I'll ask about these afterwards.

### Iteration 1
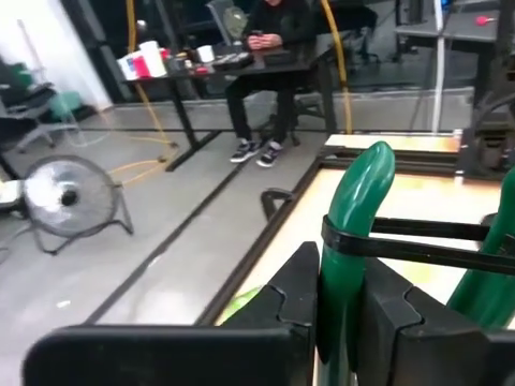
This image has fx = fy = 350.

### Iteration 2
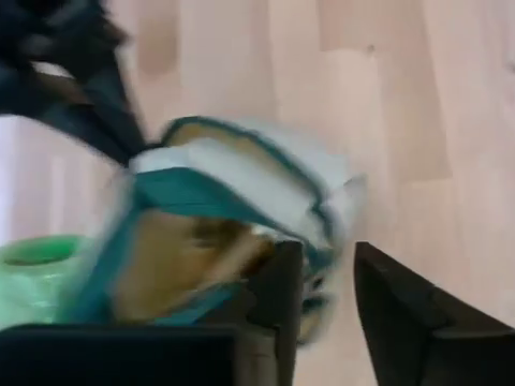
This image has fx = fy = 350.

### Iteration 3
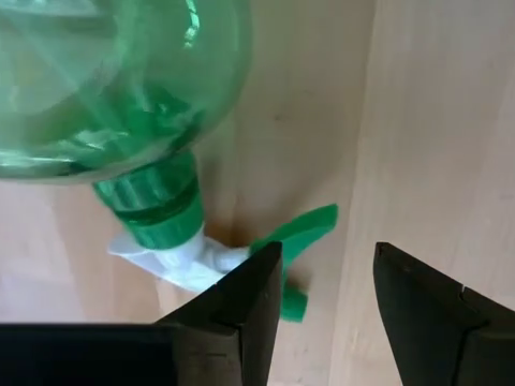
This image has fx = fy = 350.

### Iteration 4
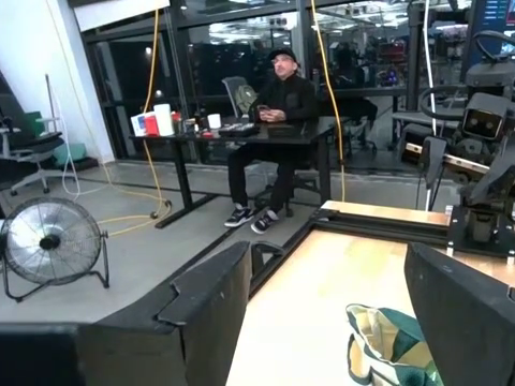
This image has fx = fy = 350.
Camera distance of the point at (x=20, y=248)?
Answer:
2.20 m
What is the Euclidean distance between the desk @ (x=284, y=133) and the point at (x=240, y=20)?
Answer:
2.01 m
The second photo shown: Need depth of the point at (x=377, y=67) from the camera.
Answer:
0.30 m
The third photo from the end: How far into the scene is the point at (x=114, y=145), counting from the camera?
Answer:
0.18 m
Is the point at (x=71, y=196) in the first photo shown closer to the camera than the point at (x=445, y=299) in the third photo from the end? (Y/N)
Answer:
N
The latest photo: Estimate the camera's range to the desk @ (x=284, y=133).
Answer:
2.21 m
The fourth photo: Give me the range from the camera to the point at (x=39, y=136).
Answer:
4.25 m
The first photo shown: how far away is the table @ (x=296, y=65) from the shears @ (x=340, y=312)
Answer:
2.00 m
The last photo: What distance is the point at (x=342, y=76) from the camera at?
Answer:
3.33 m
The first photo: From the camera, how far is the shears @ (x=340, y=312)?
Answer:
0.08 m
